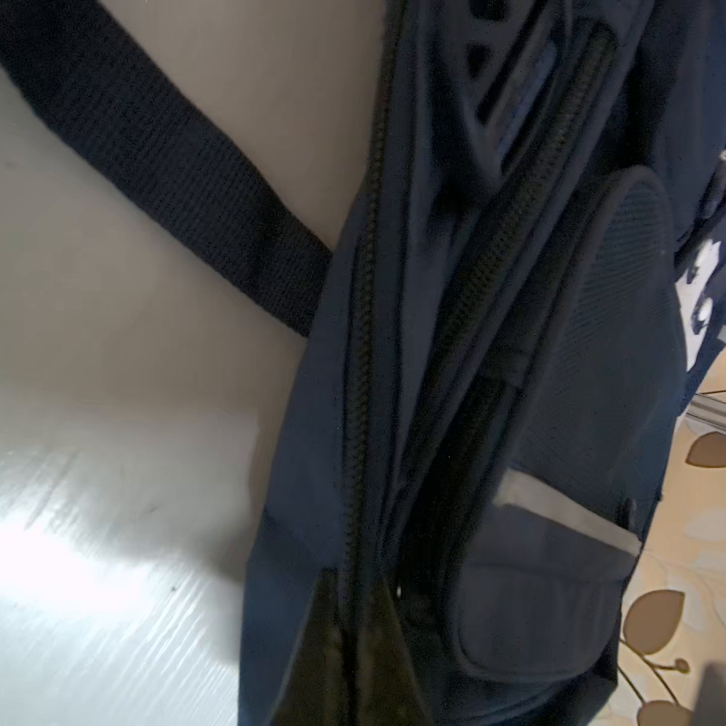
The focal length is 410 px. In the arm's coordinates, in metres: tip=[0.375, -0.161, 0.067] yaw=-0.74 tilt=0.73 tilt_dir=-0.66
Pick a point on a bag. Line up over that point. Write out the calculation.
Bag: pixel (572, 243)
Spot straight below the gripper: (238, 481)
Offset right in the picture: about 0.077 m
Offset up in the picture: about 0.068 m
Picture right, in the arm's axes = (cos(yaw), sin(yaw)) = (cos(-0.74), sin(-0.74)) = (0.738, -0.674)
Picture up, in the arm's axes = (-sin(yaw), cos(yaw)) = (0.674, 0.738)
Move = offset right * picture right + offset up * picture up = 0.077 * (0.738, -0.674) + 0.068 * (0.674, 0.738) = (0.103, -0.002) m
Goal = tip + move = (0.375, -0.161) + (0.103, -0.002) = (0.478, -0.163) m
Length of the move = sqrt(0.103^2 + (-0.002)^2) = 0.103 m
Lined up to begin with (within 0.02 m)? 0.103 >= 0.02, so no
